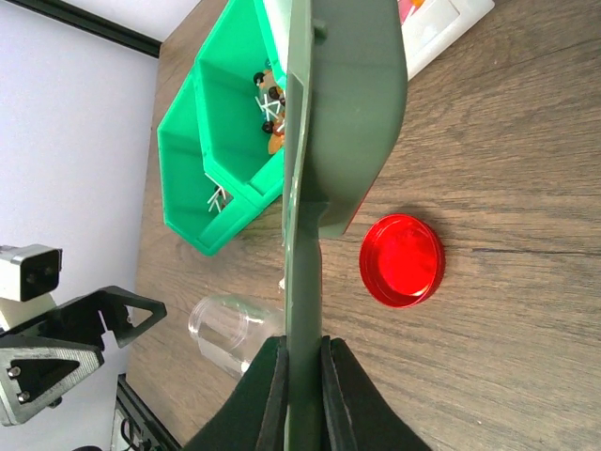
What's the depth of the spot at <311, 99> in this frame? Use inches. It's about 2.9 in away.
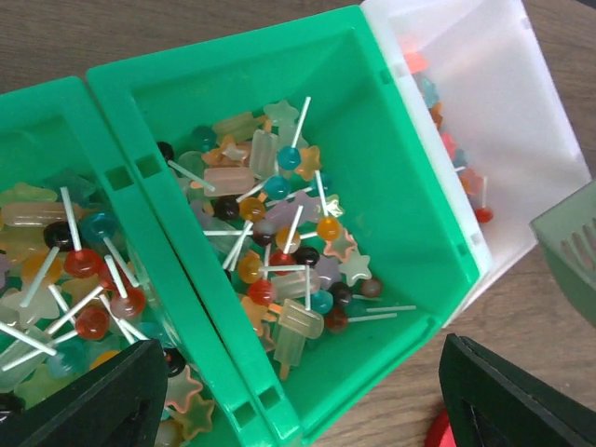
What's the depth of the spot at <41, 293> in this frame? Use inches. It's about 6.3 in away.
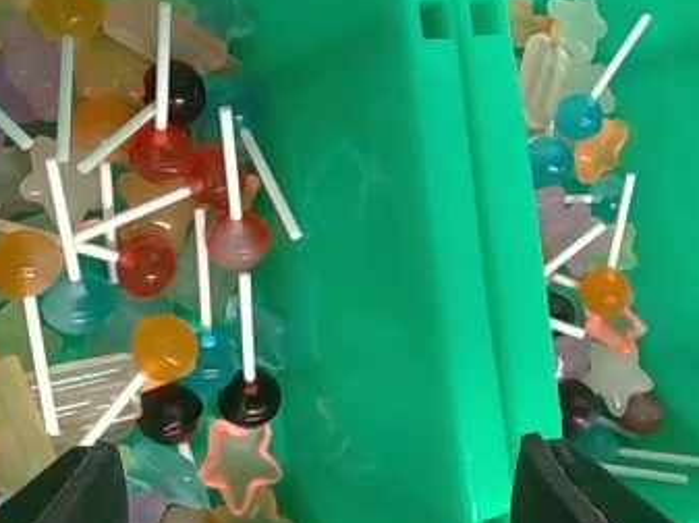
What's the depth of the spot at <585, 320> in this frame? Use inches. It's about 9.7 in away.
